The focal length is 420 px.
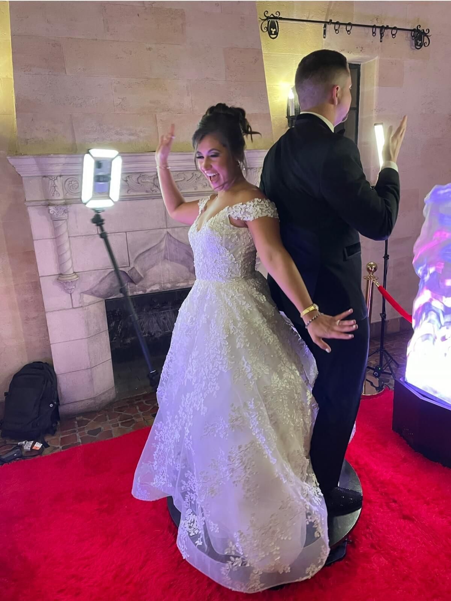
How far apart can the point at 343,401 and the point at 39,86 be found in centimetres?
267

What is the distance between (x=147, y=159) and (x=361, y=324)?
2057mm

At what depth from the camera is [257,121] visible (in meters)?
3.27

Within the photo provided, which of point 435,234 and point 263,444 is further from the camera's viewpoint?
point 435,234

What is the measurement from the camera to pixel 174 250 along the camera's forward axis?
3316 millimetres

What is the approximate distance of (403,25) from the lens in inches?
150

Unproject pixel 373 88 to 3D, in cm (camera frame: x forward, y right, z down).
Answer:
(383, 136, -195)

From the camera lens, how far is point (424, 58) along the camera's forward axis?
3957 millimetres

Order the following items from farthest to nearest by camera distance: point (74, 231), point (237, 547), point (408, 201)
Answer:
point (408, 201) → point (74, 231) → point (237, 547)

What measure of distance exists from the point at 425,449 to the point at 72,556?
1.91 m

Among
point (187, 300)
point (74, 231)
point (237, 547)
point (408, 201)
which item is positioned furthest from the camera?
point (408, 201)

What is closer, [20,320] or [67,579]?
[67,579]

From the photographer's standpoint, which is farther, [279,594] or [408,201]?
[408,201]

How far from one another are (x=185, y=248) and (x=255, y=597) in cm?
238

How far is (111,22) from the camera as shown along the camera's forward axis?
2.81 meters

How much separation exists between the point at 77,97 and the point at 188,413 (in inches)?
90.2

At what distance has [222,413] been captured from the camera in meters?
1.56

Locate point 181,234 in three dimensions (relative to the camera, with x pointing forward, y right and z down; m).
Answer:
(3.29, -0.35, -0.52)

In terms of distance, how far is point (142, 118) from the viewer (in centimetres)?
298

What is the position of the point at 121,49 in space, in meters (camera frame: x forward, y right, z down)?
(2.86, -0.71, -1.72)

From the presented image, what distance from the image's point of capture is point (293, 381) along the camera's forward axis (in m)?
1.64

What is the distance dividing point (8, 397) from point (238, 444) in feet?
7.16

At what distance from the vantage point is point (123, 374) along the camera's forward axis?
3686mm
